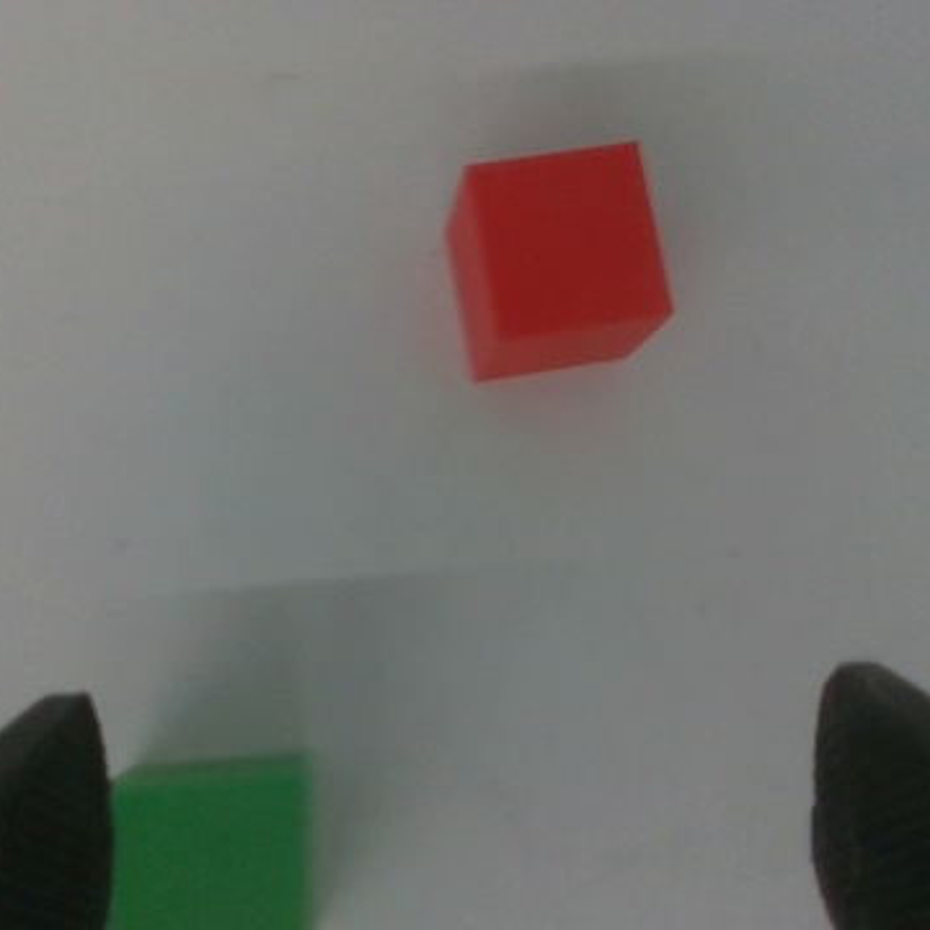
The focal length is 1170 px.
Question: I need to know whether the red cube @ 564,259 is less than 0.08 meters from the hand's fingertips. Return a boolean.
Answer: False

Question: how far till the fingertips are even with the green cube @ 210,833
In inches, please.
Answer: Around 4.9 inches

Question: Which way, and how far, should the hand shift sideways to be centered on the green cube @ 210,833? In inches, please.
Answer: Left 2.3 inches

